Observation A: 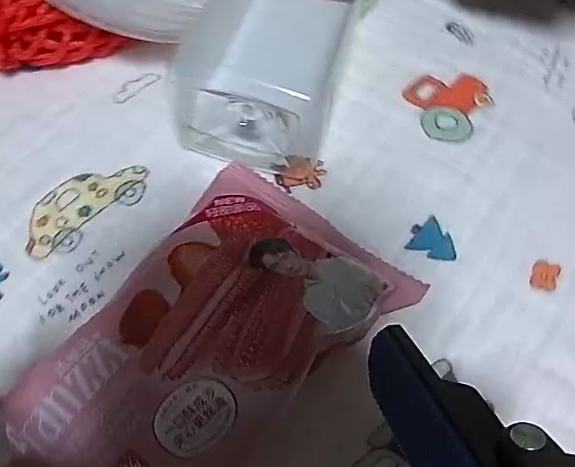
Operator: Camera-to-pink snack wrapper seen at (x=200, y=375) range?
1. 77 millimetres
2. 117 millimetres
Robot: 2
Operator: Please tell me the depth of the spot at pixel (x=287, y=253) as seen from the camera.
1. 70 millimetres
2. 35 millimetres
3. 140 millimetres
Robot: 3
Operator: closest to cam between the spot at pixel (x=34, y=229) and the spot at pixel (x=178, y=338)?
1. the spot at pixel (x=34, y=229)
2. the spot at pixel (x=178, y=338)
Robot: 2
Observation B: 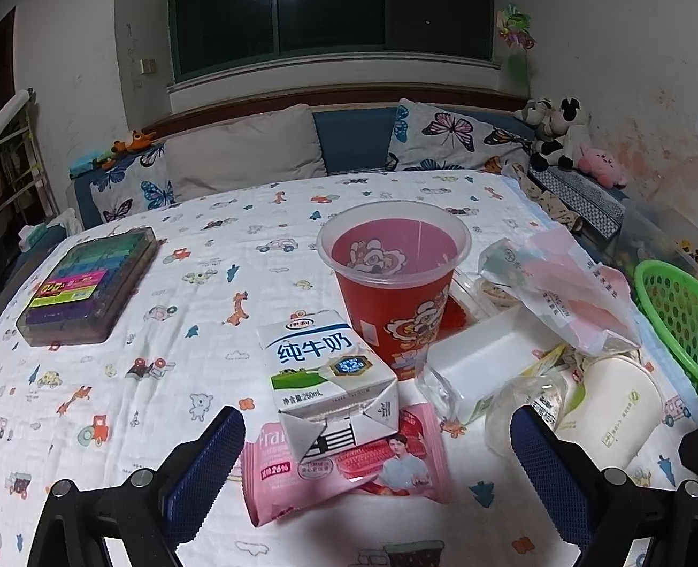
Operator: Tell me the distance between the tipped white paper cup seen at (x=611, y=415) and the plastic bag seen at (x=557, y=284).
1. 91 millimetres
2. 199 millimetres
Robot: 1
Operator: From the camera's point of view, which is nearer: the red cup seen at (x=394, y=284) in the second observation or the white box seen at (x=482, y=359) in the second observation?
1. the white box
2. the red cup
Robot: 2
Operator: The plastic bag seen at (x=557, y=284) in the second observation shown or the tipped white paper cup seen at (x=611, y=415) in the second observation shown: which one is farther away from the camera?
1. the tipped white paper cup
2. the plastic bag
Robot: 2
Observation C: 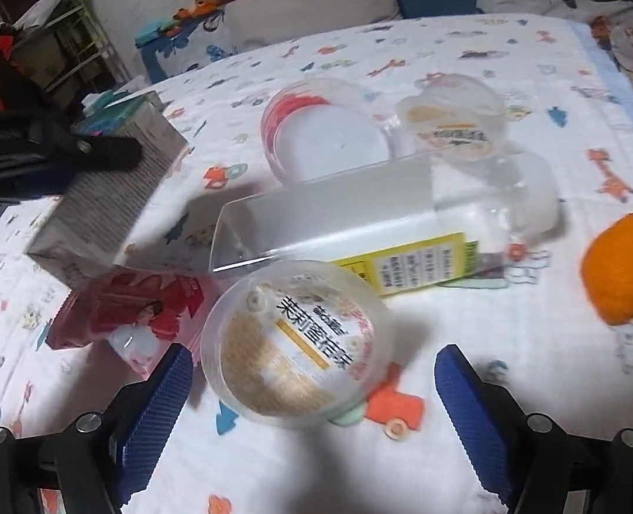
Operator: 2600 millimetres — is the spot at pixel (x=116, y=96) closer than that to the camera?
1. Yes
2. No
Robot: 1
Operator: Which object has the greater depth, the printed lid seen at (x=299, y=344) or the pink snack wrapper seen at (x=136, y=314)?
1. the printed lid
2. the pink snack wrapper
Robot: 2
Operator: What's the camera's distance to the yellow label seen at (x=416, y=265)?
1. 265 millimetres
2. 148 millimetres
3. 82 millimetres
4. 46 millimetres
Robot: 2
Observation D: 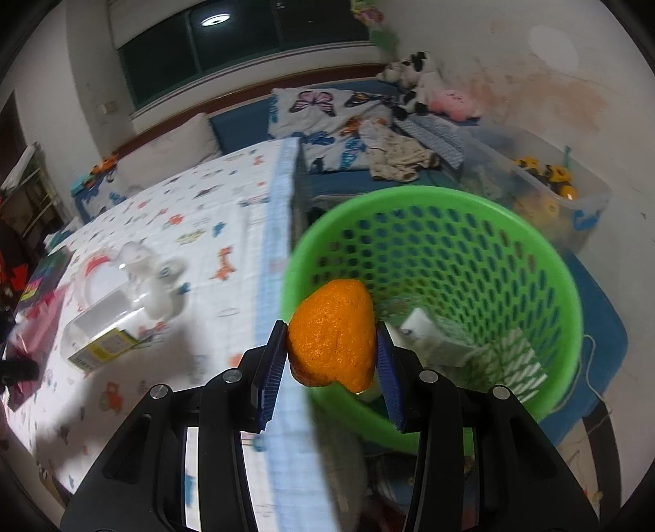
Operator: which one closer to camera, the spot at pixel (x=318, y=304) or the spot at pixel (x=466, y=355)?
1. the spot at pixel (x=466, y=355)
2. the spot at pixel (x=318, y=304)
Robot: 2
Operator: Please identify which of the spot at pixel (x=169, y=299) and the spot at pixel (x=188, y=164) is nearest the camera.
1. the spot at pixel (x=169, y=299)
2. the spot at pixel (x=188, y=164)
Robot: 1
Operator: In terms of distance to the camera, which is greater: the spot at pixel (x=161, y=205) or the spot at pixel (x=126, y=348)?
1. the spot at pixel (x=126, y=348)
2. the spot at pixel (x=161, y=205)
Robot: 2
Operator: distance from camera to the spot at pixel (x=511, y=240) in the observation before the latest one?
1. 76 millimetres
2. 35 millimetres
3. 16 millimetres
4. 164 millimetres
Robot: 4
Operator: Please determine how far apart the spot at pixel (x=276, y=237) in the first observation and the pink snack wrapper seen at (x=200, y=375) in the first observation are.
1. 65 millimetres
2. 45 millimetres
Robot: 2
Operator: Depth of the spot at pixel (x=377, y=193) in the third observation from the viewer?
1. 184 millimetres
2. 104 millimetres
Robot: 1
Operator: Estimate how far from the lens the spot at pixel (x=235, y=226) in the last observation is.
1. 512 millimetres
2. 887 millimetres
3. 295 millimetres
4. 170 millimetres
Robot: 3
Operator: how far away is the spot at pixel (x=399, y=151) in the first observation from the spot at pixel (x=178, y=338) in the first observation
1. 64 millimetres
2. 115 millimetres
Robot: 2
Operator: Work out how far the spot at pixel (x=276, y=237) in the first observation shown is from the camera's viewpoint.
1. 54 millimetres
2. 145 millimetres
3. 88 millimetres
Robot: 2
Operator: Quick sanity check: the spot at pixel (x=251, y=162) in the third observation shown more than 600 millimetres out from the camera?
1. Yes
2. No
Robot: 2
